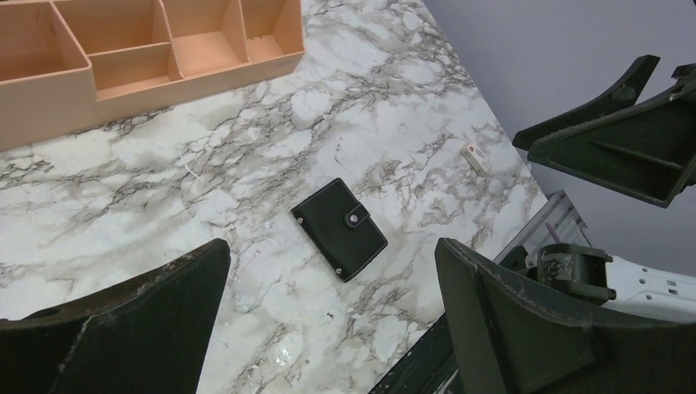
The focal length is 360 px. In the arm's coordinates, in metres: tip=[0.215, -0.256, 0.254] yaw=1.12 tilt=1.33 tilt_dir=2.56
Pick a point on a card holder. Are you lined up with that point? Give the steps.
Card holder: at (331, 217)
Spot straight below the gripper: (220, 312)
Offset right in the image ≈ 0.107 m
Offset up in the image ≈ 0.112 m
Image right, in the arm's axes = (cos(yaw), sin(yaw)) = (cos(1.12), sin(1.12)) = (0.436, 0.900)
Image up, in the arm's axes = (-sin(yaw), cos(yaw)) = (-0.900, 0.436)
Move = offset right × image right + offset up × image up = 0.107 × (0.436, 0.900) + 0.112 × (-0.900, 0.436) = (-0.054, 0.145) m
Target = tip + move = (0.215, -0.256) + (-0.054, 0.145) = (0.161, -0.111) m
Length of the move = √((-0.054)² + 0.145²) = 0.155 m
Lined up (within 0.02 m)? 0.155 ≥ 0.02, so no
